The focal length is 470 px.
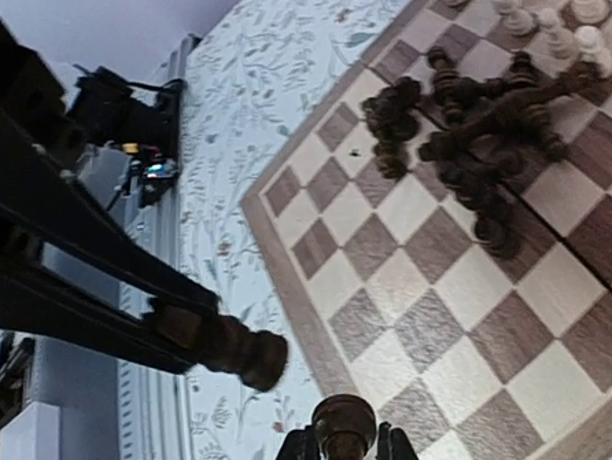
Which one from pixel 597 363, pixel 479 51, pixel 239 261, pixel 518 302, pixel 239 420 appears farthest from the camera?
pixel 239 261

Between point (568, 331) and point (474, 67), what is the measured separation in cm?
15.6

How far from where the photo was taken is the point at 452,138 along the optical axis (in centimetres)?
22.2

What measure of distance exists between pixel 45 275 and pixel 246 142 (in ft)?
1.16

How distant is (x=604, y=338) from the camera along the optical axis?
15.2 centimetres

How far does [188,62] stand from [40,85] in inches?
22.07

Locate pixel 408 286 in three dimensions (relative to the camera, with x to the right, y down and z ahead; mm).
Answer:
(51, 28, 228)

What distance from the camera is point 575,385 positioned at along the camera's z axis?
154 millimetres

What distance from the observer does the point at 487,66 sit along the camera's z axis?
0.24 metres

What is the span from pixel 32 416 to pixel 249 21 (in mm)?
617

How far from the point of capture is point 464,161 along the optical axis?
22.5cm

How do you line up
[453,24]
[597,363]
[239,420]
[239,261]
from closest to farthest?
[597,363], [453,24], [239,420], [239,261]

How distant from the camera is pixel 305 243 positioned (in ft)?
0.96

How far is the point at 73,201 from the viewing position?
100mm

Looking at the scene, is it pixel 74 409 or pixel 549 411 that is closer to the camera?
pixel 549 411

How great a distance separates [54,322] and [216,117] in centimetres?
43.8

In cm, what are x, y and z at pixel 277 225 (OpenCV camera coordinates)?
(-1.9, -0.3, 31.9)

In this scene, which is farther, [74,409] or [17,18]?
[17,18]

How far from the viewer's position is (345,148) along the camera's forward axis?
295mm

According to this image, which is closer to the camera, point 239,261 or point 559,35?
point 559,35

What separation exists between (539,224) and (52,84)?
0.20 metres

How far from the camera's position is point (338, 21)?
40.6 cm

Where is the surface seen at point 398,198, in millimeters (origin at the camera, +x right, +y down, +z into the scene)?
(50, -17, 250)
